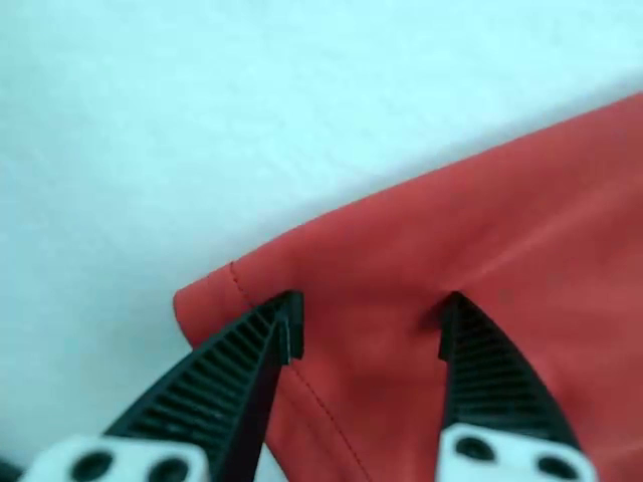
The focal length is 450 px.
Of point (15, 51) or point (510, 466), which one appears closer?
point (510, 466)

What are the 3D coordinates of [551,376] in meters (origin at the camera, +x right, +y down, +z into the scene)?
(0.068, 0.040, 0.135)

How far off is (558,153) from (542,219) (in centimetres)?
1.8

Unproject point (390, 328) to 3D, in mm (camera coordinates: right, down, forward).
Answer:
(20, 25, 130)

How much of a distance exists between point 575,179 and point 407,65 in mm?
51

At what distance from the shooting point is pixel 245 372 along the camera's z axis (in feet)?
0.321

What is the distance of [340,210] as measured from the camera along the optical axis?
0.117m

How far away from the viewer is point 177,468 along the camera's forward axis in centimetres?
7.3

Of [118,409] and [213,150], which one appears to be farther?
[118,409]

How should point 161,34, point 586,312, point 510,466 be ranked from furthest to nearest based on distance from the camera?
point 586,312 → point 161,34 → point 510,466

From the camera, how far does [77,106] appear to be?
113mm

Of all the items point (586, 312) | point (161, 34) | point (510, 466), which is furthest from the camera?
point (586, 312)

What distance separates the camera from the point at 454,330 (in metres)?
0.109

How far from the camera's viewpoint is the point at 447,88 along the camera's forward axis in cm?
10.7

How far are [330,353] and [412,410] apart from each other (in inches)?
1.24

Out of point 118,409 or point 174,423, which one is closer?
point 174,423

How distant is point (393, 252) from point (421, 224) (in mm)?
10

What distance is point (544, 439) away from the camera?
0.078m

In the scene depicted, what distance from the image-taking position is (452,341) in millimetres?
105

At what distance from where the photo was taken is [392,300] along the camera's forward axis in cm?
12.6

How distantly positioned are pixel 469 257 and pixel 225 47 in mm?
81

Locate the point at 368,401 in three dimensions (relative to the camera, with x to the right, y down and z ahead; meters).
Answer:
(0.014, 0.048, 0.139)

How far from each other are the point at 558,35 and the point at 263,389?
0.104 metres
